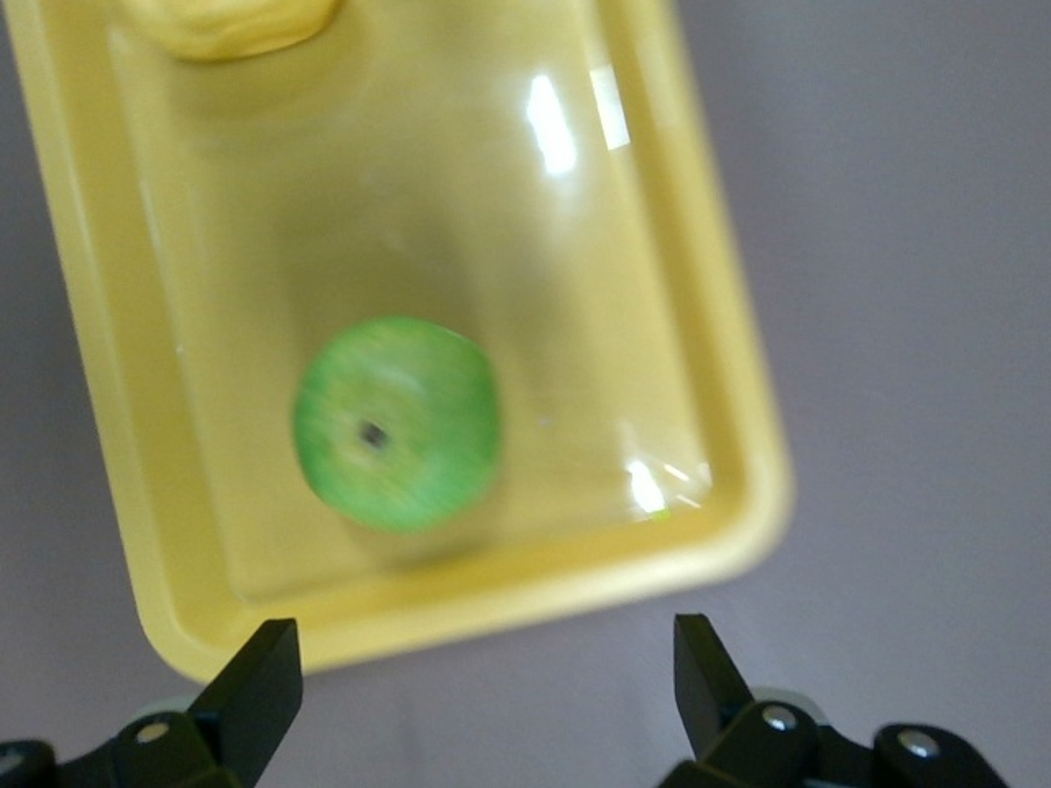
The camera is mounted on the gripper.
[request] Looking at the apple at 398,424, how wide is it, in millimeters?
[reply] 71 millimeters
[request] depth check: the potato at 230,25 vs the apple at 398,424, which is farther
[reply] the potato
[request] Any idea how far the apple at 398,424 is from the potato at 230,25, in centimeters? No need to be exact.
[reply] 20 centimeters
